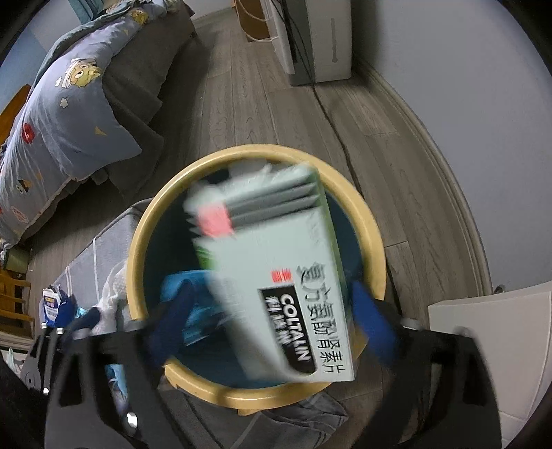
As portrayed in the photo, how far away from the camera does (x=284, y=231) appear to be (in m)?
0.10

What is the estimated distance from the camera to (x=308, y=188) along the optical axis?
9.1cm

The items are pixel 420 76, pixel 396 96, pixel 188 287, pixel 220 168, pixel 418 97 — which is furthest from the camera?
pixel 396 96

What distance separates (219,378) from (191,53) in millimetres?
1661

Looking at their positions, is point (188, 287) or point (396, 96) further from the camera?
point (396, 96)

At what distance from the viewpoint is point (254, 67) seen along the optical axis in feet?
2.43

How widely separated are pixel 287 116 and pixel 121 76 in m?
0.57

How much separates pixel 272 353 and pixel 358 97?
0.73 m

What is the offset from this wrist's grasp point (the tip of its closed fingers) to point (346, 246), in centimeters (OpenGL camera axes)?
(7.2, 1.7, -7.2)

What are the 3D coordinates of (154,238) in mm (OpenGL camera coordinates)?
(-139, -15, -221)

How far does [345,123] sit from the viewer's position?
533 mm

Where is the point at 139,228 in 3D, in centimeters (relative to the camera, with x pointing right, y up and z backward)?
(-15.4, -0.3, -21.0)

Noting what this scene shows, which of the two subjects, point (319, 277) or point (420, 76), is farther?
point (420, 76)

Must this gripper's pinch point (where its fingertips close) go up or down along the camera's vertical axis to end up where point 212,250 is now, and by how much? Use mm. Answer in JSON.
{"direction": "up", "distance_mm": 22}

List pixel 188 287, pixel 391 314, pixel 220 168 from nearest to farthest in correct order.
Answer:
pixel 391 314 < pixel 188 287 < pixel 220 168

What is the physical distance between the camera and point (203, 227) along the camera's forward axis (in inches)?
4.51

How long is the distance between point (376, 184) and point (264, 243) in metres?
0.44

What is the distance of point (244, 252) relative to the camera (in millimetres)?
108

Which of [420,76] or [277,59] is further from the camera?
[277,59]

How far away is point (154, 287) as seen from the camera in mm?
214

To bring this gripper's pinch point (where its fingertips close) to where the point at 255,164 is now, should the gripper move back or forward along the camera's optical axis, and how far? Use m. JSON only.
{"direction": "forward", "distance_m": 0.091}

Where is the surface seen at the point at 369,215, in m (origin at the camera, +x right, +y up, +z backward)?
(0.081, 0.009, -0.165)

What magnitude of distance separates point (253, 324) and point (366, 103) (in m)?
0.70

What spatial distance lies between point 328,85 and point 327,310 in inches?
29.94

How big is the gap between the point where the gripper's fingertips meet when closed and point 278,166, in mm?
129

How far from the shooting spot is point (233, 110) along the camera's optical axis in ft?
2.11

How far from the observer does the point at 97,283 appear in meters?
0.24
